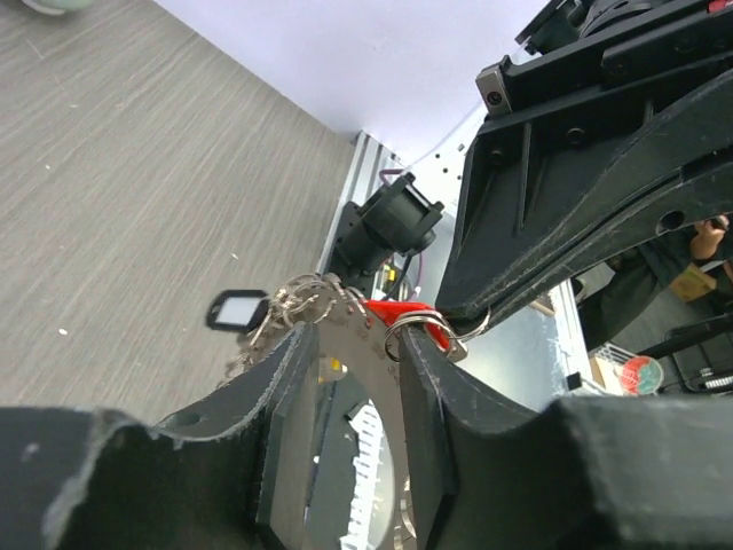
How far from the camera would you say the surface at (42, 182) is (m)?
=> 0.409
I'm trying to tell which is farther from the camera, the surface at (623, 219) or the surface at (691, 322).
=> surface at (691, 322)
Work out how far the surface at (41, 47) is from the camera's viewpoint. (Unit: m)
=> 0.487
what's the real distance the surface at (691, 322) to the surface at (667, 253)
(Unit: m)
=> 3.581
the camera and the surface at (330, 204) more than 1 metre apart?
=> no
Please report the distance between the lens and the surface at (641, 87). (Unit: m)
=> 0.141
